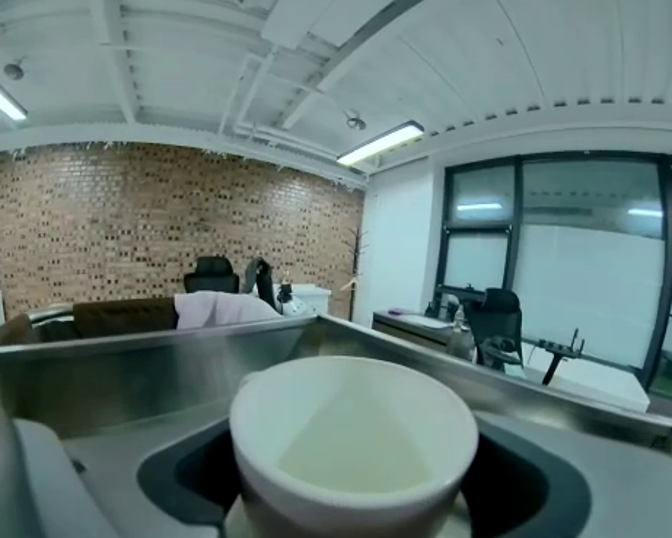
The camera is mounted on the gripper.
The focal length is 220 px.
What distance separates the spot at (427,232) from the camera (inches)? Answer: 107.5 in
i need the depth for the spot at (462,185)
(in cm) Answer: 265.3 cm
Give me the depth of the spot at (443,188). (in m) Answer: 2.796 m
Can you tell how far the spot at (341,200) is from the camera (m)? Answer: 3.790 m
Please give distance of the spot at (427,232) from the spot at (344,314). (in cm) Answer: 210.0 cm
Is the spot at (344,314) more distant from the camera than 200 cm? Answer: Yes
